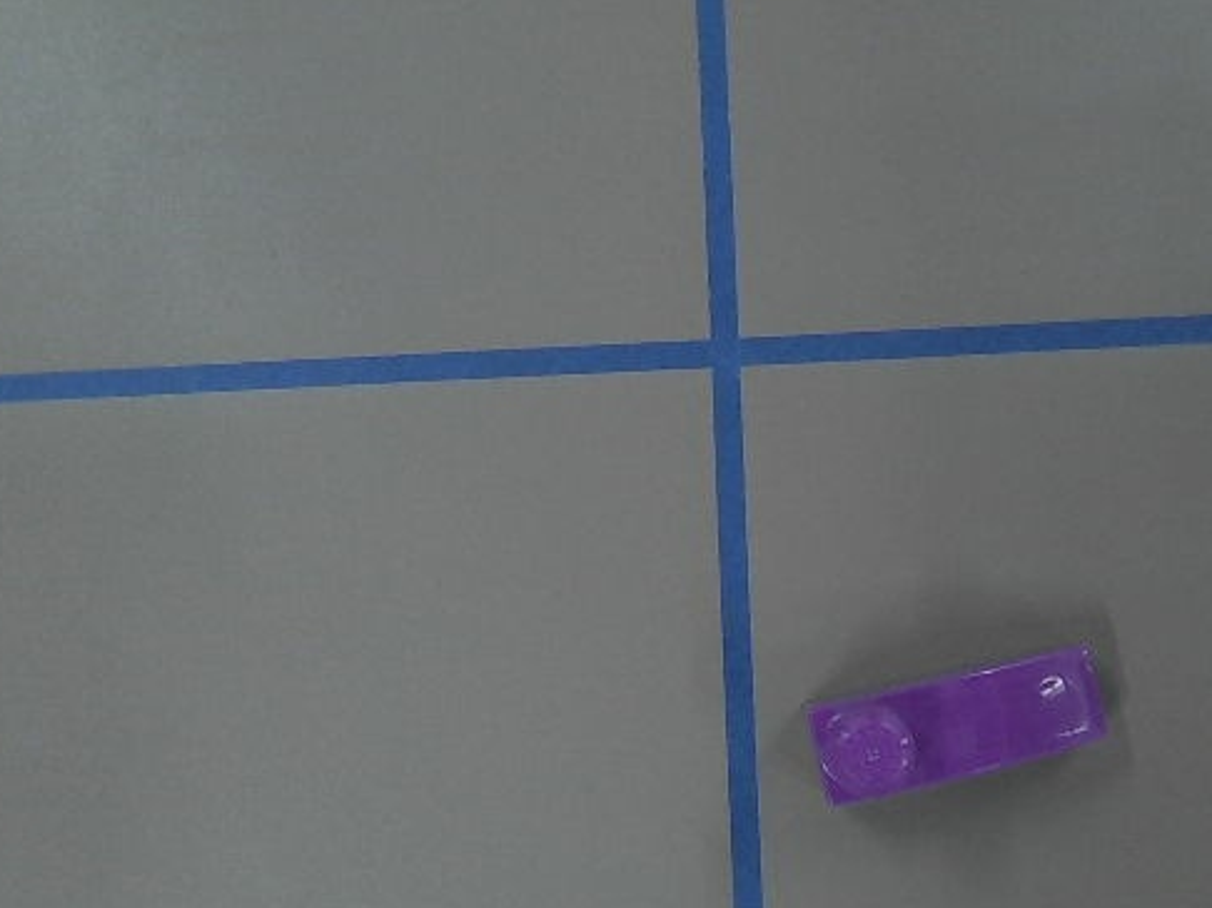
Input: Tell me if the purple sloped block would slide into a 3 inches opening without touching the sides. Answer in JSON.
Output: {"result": true}
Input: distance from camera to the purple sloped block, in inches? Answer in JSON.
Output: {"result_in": 13.8}
